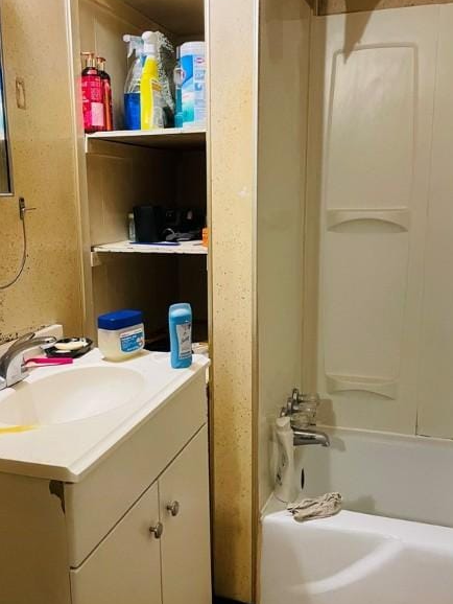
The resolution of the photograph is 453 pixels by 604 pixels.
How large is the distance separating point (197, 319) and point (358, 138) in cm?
87

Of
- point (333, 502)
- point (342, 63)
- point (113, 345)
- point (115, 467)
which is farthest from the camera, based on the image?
point (342, 63)

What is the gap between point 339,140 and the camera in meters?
2.04

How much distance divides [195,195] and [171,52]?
560mm

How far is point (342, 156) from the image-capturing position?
2048mm

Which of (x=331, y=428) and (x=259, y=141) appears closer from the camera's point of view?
(x=259, y=141)

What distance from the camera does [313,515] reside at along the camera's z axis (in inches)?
64.3

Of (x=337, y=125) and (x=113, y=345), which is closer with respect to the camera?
(x=113, y=345)

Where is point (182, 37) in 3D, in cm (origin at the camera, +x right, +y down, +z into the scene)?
(-16, -95, 201)

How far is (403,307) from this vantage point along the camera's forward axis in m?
2.08

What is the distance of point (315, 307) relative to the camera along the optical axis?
217 cm

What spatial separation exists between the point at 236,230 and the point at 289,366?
2.14 ft

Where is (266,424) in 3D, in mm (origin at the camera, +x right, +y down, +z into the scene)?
(117, 361, 1687)

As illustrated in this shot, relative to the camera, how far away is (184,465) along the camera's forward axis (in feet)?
4.33

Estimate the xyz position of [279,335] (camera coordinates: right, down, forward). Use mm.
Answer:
(165, 106, 1795)

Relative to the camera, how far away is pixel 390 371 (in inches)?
83.9

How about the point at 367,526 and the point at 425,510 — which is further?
the point at 425,510

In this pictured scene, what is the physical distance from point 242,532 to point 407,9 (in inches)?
68.9

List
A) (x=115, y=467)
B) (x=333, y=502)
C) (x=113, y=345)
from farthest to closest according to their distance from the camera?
(x=333, y=502), (x=113, y=345), (x=115, y=467)

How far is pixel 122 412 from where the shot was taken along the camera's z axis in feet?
3.53

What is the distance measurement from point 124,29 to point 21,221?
0.80 meters

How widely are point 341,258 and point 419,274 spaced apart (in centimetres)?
27

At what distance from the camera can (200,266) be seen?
86.4 inches
